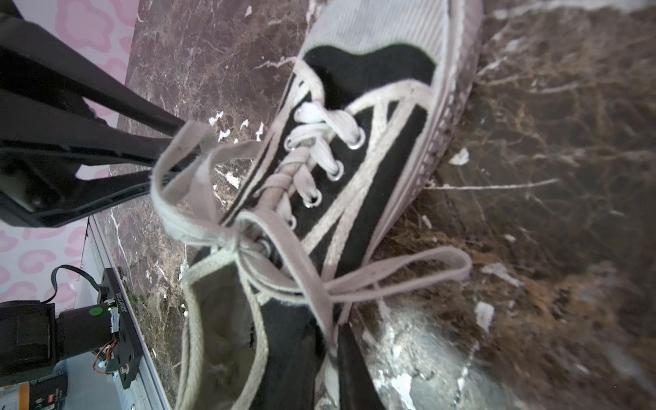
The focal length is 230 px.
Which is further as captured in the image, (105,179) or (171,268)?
(171,268)

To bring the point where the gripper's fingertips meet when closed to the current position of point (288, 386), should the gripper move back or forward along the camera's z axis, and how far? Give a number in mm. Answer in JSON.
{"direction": "back", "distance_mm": 31}

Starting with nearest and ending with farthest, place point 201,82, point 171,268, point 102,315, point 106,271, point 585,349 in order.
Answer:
point 585,349 < point 201,82 < point 171,268 < point 102,315 < point 106,271

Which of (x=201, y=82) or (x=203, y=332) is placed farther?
(x=201, y=82)

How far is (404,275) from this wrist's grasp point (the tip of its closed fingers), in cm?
5.4

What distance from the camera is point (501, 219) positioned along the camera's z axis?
0.101 meters

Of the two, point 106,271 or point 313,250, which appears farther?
point 106,271

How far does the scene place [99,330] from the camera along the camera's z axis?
1.133 ft

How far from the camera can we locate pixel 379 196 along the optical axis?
9.0 centimetres

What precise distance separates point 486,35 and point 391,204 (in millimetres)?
90

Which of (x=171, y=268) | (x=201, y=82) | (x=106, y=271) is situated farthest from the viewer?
(x=106, y=271)

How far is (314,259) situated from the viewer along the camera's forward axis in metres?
0.093

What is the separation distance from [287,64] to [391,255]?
0.521ft

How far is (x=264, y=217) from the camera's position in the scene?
0.086m

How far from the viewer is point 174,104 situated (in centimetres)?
30.5

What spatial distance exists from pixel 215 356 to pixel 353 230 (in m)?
0.100

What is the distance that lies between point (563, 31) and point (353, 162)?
0.098 metres

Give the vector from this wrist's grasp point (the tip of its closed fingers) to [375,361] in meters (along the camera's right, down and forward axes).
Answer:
(0.029, 0.033, 0.037)

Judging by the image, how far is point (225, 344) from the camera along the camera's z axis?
130 millimetres

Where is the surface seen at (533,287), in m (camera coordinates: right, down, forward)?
(0.085, 0.031, 0.094)

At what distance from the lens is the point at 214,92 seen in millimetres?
247

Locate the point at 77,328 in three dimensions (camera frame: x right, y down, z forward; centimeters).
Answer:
(-35.9, 16.4, 32.9)

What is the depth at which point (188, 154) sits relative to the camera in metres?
0.115

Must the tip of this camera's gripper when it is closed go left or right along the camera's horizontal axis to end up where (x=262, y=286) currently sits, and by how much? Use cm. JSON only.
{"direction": "left", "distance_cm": 2.3}

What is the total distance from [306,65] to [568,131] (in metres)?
0.117

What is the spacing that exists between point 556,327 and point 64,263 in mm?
869

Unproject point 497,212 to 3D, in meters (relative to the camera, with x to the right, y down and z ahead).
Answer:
(0.076, 0.003, 0.102)
